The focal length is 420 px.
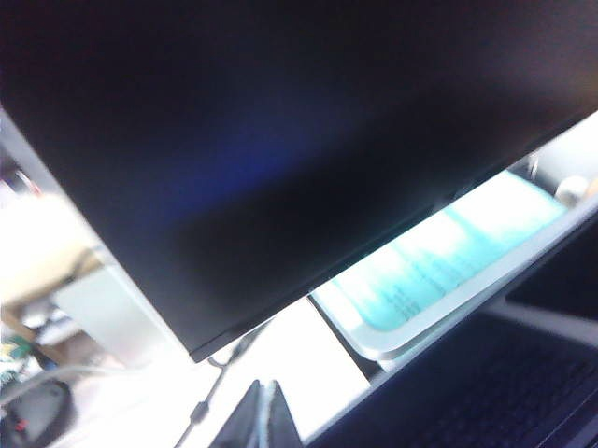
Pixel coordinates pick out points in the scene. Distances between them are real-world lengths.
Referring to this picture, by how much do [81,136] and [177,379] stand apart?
388mm

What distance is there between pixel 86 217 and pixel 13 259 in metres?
0.397

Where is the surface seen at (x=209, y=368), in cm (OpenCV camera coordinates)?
(-11.6, 17.1, 50.8)

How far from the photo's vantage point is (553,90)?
0.358 metres

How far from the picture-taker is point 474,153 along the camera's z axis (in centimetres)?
34.8

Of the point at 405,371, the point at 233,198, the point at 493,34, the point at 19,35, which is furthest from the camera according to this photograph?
the point at 405,371

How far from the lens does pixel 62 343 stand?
533 mm

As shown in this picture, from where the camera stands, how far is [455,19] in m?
0.267

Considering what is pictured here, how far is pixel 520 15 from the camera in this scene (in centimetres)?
29.5

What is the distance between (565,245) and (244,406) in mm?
462

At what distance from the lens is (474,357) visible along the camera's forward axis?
41.2 centimetres

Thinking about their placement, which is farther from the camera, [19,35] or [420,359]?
[420,359]

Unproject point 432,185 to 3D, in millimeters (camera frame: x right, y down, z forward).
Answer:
(101, -32, 342)

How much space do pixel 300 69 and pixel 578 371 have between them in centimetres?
38.8

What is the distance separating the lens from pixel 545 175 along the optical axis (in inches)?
22.82

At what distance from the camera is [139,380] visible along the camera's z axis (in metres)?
0.516

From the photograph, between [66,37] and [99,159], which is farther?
[99,159]

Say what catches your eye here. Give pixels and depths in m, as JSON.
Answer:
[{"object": "laptop", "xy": [505, 391], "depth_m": 0.403}]
